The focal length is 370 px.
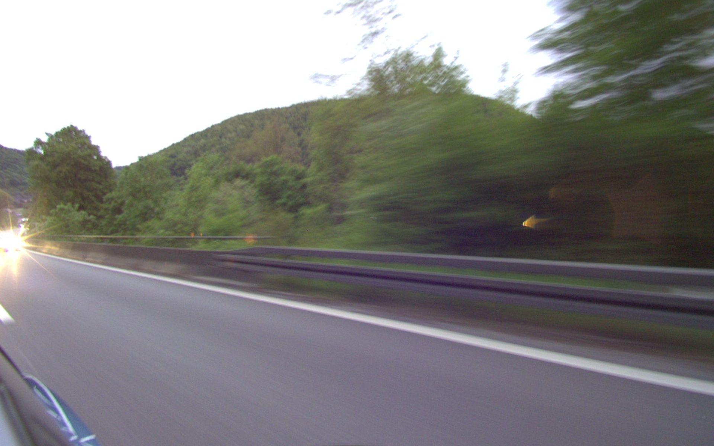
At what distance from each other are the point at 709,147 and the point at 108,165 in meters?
69.5

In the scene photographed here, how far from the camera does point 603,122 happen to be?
22.8ft

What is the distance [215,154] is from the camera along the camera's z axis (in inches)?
1994

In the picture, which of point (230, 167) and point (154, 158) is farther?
point (154, 158)

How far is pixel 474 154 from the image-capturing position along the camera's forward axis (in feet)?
29.2

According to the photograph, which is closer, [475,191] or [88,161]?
[475,191]

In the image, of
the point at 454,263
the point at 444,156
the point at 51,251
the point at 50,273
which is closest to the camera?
the point at 454,263

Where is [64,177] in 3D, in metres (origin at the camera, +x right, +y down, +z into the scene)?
(-41.60, -6.18, 53.81)

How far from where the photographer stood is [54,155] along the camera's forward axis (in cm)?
5479

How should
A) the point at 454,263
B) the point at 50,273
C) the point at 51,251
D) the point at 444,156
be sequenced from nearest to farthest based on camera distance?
the point at 454,263, the point at 444,156, the point at 50,273, the point at 51,251

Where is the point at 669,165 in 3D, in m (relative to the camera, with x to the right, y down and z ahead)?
(5.99, -1.03, 6.98)

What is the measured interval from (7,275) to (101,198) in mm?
53848

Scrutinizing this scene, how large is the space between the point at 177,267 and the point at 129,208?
4579cm

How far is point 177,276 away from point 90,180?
224 ft

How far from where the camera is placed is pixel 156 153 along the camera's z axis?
55234mm

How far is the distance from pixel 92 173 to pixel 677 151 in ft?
247

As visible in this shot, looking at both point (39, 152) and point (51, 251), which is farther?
point (39, 152)

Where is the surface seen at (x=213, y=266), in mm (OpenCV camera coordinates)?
(-3700, 1160, 9927)

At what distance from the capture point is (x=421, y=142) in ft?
30.1

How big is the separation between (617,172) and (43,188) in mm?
69337

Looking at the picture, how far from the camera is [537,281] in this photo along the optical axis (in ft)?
18.3

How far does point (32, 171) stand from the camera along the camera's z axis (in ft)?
170

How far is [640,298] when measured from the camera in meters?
4.02
